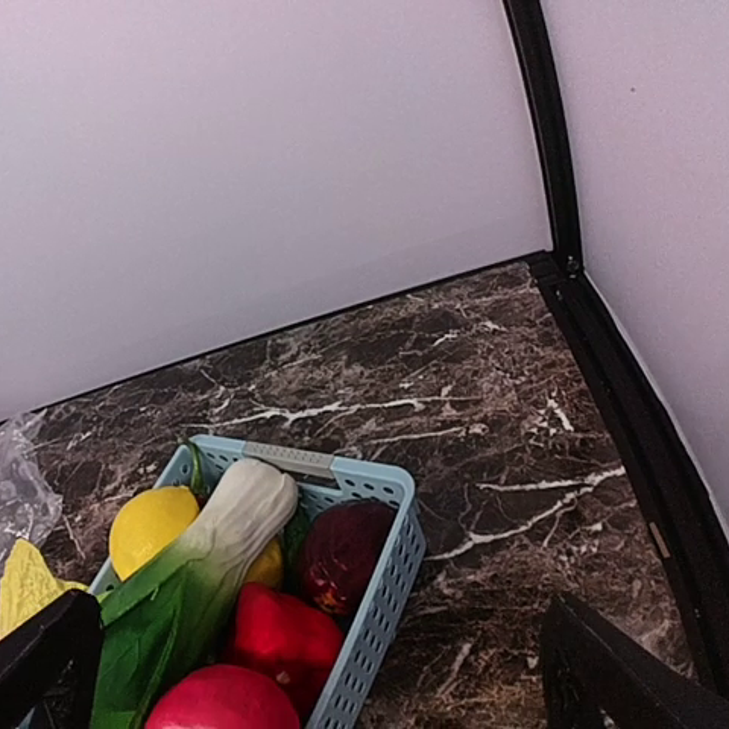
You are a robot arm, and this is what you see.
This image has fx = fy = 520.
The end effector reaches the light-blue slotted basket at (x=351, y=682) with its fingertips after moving 2 cm right, 20 cm down and 10 cm forward.
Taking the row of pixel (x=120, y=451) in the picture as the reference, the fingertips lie below it.
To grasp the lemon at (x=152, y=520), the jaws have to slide left.
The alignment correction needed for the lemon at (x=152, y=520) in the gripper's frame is 12 cm left and 15 cm down.
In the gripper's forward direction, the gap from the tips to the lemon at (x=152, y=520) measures 20 cm.
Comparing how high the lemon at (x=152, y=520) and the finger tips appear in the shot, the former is higher.
